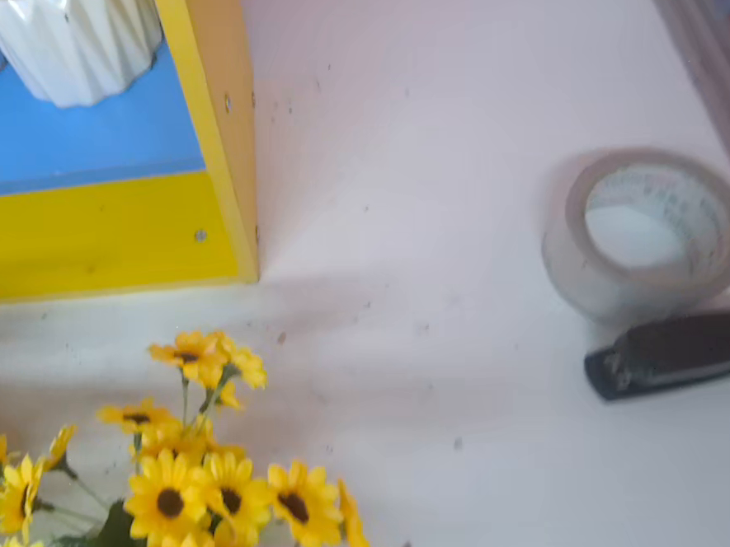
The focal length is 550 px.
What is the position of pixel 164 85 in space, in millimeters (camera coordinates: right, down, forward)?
(-118, -103, 307)

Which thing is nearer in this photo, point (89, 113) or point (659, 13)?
point (89, 113)

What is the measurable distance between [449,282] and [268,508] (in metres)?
0.234

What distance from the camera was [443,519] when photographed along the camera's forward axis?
13.89 inches

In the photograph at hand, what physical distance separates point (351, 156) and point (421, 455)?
0.225 meters

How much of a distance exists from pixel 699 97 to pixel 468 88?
0.171m

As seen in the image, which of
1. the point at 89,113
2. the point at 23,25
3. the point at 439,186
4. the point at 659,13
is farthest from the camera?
the point at 659,13

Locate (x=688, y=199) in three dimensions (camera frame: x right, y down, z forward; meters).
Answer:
(0.198, -0.044, 0.418)

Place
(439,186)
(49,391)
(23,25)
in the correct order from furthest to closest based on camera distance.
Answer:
(439,186)
(49,391)
(23,25)

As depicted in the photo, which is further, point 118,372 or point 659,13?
point 659,13

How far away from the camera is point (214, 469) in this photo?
23.2 centimetres

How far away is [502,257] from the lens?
17.07 inches

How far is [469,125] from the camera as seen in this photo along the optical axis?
48.5 centimetres

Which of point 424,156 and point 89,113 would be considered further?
point 424,156

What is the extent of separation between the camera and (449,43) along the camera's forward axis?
526 millimetres

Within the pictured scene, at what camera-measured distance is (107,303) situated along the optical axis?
0.396 meters

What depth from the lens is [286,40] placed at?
524 mm

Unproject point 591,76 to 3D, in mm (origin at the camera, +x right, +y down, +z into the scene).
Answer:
(175, -150, 512)

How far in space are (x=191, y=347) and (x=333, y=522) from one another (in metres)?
0.100

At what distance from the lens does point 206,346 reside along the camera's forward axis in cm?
26.0

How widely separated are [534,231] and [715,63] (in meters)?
0.222

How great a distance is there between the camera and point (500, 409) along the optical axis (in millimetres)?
385

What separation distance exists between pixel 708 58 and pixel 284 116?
0.349 meters
